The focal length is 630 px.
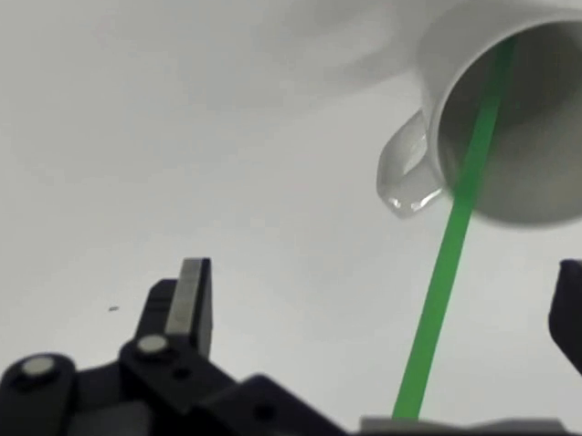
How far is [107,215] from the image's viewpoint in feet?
1.267

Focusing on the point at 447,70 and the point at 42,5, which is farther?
the point at 42,5

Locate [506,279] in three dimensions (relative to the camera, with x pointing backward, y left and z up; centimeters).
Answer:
(-40.2, -13.4, -3.8)

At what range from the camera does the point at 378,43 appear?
330mm

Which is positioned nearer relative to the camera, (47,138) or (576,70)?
(576,70)

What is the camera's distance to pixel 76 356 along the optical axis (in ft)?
1.455

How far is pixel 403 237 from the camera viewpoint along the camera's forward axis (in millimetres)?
389

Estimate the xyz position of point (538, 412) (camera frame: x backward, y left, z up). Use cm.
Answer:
(-45.6, -17.4, -13.8)

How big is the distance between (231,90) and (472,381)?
263 mm

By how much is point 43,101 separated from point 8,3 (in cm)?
5.6

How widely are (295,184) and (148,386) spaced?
274mm

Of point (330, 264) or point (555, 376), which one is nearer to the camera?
point (330, 264)

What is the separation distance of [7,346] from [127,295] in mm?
105

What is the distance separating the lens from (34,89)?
34.6 centimetres

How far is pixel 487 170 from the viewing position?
11.47 inches

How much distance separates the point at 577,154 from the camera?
0.277m

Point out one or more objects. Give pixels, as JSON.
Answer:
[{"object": "straw", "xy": [444, 287]}]

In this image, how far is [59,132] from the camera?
1.178 feet
